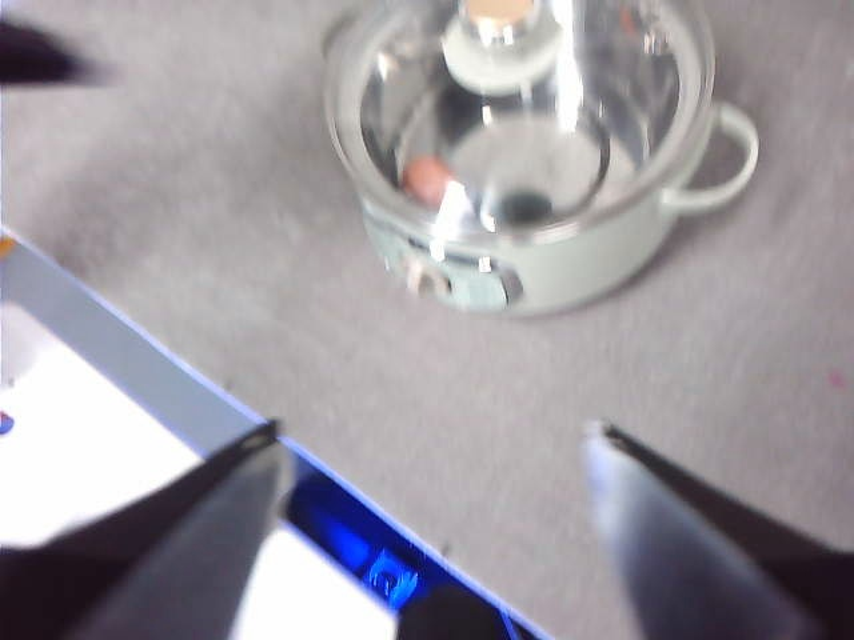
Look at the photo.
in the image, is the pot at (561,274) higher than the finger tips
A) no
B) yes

B

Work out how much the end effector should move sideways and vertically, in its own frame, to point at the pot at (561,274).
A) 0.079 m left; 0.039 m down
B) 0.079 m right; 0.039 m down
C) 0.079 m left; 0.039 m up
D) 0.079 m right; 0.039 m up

B

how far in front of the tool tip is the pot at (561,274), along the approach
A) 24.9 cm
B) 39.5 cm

A

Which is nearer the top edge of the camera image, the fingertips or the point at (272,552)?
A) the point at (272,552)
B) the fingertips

B

